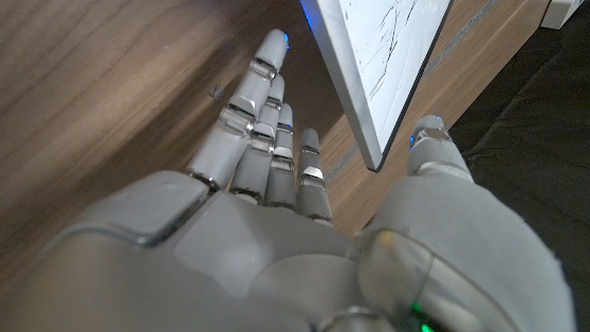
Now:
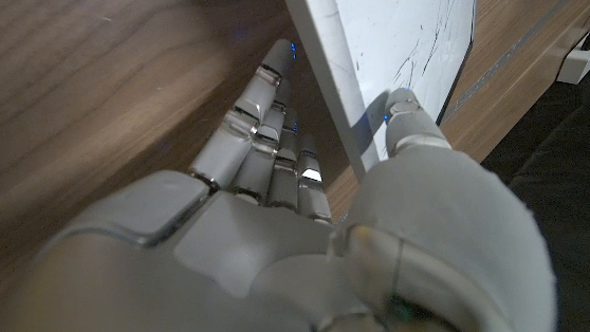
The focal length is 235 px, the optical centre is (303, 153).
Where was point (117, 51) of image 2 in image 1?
[125, 12]
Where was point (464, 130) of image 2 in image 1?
[449, 80]
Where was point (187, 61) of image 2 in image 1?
[188, 20]
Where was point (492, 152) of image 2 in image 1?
[475, 101]
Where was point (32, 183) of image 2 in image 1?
[65, 139]
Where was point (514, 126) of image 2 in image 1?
[497, 74]
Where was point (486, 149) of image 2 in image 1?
[470, 98]
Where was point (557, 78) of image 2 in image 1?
[541, 24]
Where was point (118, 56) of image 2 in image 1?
[126, 17]
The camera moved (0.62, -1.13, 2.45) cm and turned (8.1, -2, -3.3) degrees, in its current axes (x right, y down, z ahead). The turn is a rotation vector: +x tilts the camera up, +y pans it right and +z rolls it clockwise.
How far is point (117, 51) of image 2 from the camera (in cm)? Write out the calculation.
In image 1: (125, 12)
Lens distortion: small, but non-square pixels can throw off triangulation
Depth ≈ 13.6 cm
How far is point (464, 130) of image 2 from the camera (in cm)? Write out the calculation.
In image 1: (449, 80)
Lens distortion: small
Corrected for the turn = (449, 80) rotated by (-8.1, 2, 3.3) degrees = (459, 122)
Disparity in y = 122 - 130 = -8 px, too small to triangulate
Depth ≈ 47.0 cm
